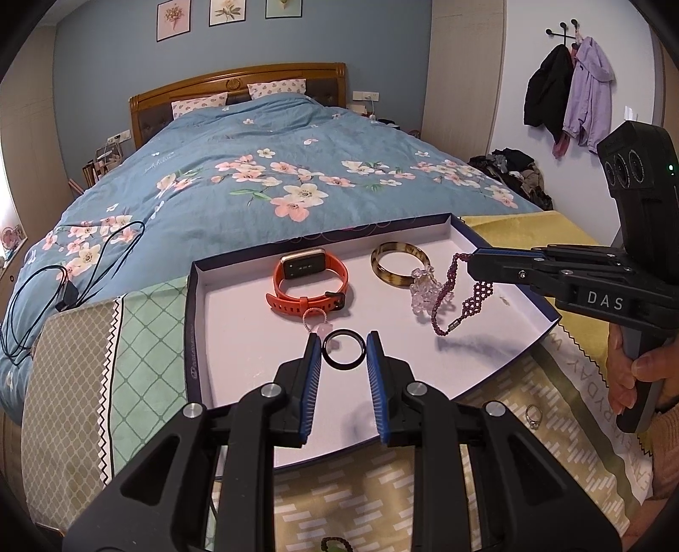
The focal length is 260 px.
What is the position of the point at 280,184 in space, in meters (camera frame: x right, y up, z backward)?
(-0.134, 0.191, -0.530)

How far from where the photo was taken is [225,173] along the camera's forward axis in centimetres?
55.1

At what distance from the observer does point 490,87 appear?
1.344 meters

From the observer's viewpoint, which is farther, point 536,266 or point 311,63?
point 311,63

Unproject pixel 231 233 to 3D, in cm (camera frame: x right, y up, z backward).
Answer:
(-18.4, 6.7, -40.4)

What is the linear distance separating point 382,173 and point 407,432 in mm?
772

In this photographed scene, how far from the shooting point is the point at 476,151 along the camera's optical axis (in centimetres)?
173.2

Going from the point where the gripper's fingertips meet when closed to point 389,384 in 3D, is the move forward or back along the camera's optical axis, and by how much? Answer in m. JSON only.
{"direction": "back", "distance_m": 0.048}

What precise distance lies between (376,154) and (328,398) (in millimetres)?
902

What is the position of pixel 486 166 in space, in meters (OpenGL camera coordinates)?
(0.948, 0.706, -1.423)

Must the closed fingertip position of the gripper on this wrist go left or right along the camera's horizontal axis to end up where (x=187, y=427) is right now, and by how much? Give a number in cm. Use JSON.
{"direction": "left", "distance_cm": 4.4}

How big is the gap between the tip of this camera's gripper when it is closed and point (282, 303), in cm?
8.7

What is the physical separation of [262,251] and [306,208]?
251 millimetres

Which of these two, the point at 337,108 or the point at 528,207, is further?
the point at 337,108

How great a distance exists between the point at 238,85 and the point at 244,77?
0.258 feet

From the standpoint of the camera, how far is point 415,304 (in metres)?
0.221

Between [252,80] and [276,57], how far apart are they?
11.37 inches

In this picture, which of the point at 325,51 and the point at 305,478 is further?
the point at 325,51

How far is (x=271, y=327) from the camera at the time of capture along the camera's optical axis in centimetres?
20.2

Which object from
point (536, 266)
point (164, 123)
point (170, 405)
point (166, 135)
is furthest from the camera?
point (164, 123)

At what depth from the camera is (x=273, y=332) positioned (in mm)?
198

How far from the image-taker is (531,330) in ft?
0.666

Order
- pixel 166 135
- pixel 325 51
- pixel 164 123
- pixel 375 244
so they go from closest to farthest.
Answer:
pixel 375 244 < pixel 166 135 < pixel 164 123 < pixel 325 51

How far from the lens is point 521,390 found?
6.27 inches

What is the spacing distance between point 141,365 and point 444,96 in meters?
2.601

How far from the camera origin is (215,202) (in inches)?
17.58

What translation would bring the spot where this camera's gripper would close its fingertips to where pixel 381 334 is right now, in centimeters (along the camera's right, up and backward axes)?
(3.1, -1.3, -7.1)
